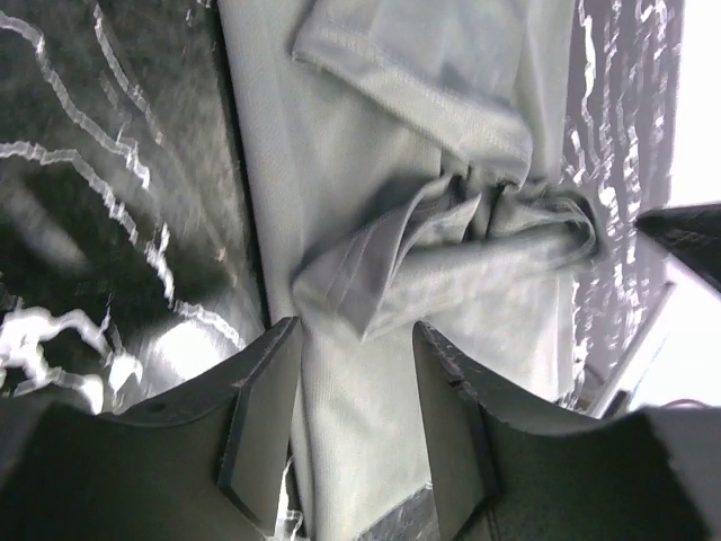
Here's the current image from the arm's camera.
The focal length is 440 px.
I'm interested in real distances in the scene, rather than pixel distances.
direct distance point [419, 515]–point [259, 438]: 24 centimetres
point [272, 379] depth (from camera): 10 centimetres
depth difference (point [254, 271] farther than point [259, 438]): 8 centimetres
